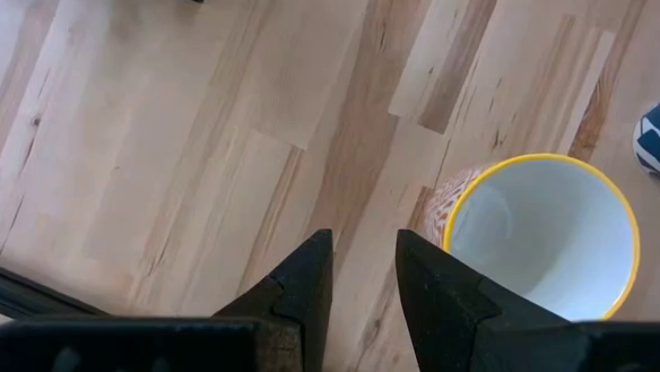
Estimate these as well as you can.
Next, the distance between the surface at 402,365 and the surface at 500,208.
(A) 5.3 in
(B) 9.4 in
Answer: (A)
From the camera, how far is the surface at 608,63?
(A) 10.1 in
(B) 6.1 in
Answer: (A)
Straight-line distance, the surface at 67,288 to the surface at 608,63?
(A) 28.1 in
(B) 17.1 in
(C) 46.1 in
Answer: (B)
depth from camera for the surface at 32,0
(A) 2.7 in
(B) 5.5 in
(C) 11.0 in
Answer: (C)
